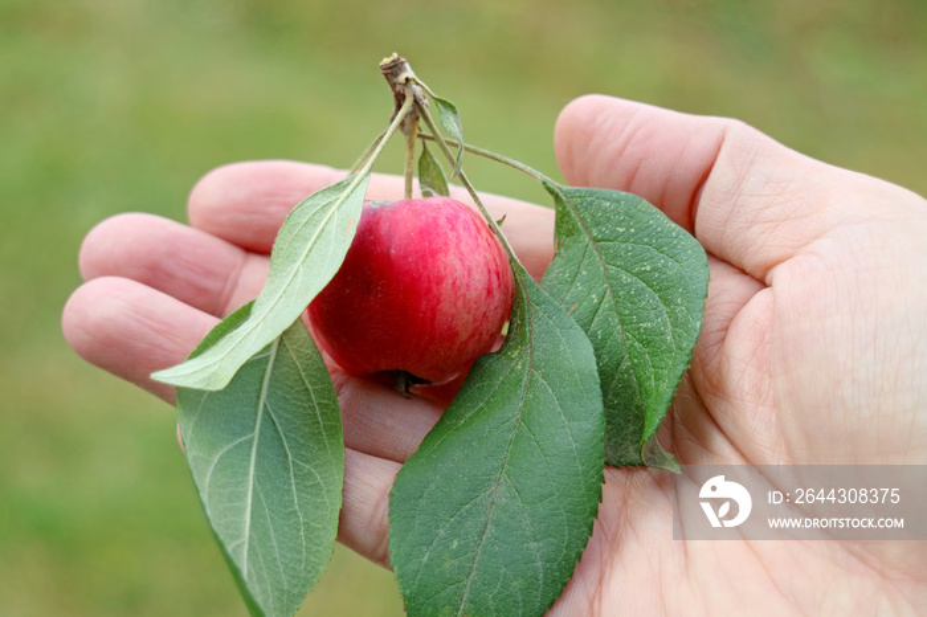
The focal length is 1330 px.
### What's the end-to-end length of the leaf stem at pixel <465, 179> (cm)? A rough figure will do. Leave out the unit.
4

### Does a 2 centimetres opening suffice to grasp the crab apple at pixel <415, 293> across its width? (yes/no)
no

